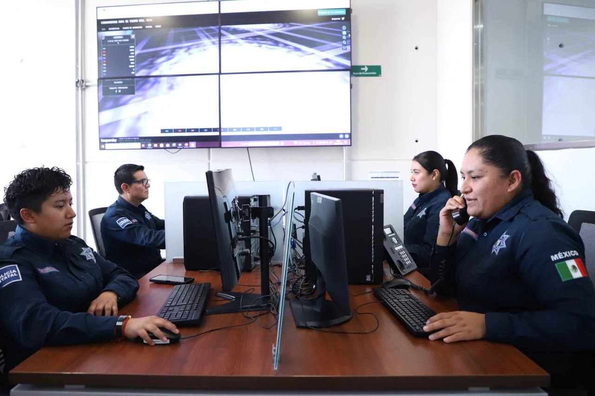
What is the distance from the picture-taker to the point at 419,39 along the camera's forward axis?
12.1 ft

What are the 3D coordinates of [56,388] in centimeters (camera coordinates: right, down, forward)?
(-60, 48, 104)

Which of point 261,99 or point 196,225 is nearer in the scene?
point 196,225

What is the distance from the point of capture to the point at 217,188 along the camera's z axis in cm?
129

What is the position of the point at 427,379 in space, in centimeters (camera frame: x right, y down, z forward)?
(31, 44, 99)

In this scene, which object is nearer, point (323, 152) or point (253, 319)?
point (253, 319)

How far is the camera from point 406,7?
369 centimetres

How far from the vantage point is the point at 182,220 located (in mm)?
2225

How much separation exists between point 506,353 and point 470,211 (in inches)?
22.2

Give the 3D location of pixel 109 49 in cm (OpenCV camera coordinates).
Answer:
(-166, -131, 364)

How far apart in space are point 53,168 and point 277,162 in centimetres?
222

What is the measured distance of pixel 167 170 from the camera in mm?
3799

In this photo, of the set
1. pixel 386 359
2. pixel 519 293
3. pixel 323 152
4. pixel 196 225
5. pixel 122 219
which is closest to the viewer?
pixel 386 359

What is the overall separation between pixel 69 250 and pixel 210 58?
2421mm

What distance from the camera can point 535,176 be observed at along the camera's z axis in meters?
1.52

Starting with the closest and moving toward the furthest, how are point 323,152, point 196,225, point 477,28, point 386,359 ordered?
1. point 386,359
2. point 196,225
3. point 477,28
4. point 323,152

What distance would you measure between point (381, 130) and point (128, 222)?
7.49 ft

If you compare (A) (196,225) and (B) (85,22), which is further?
(B) (85,22)

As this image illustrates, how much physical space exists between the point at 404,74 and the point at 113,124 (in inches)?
104

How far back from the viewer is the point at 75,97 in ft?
12.4

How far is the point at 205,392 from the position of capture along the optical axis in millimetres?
1023

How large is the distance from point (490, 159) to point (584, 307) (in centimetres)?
55

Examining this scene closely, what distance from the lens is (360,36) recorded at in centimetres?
368
